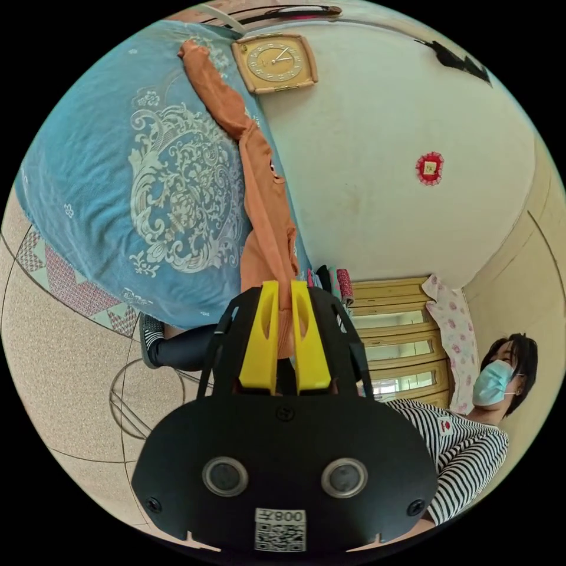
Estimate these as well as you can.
Looking at the spot at (168, 355) and the spot at (345, 254), the one further back is the spot at (345, 254).
In this image, the depth of the spot at (379, 297) is roughly 2.04 m.
In camera coordinates, the spot at (354, 250) has a depth of 1.73 m.
The z-distance from the camera to the spot at (345, 263) is 1.96 m.
